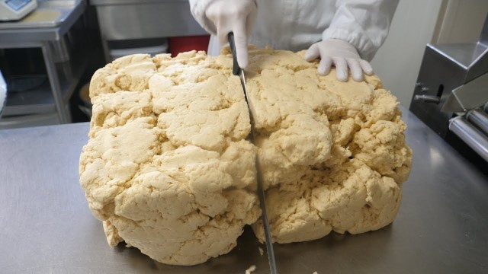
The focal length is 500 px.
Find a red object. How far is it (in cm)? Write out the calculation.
Position in the image: (187, 44)
Opposite edges: (169, 47), (209, 39)
Size in the image = √((209 − 169)² + (47 − 39)²) = 41 px
True size ≈ 15.3 cm
Depth = focal length × true size / size in the image = 500 × 15.3 / 41 = 186.6 cm
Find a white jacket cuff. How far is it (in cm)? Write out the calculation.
Position in the image: (353, 40)
Opposite edges: (326, 29), (376, 51)
Size in the image = √((376 − 326)² + (51 − 29)²) = 55 px
True size ≈ 12.5 cm
Depth = focal length × true size / size in the image = 500 × 12.5 / 55 = 113.6 cm
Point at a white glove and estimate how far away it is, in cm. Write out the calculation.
Position in the image: (338, 59)
Opposite edges: (309, 48), (372, 72)
Size in the image = √((372 − 309)² + (72 − 48)²) = 67 px
True size ≈ 14.2 cm
Depth = focal length × true size / size in the image = 500 × 14.2 / 67 = 106.0 cm
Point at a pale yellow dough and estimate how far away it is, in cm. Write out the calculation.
Position in the image: (210, 158)
Opposite edges: (81, 154), (411, 151)
Size in the image = √((411 − 81)² + (154 − 151)²) = 330 px
True size ≈ 59.7 cm
Depth = focal length × true size / size in the image = 500 × 59.7 / 330 = 90.5 cm
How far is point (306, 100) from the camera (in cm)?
92.9
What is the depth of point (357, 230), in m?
0.950
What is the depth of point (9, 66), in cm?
183.7
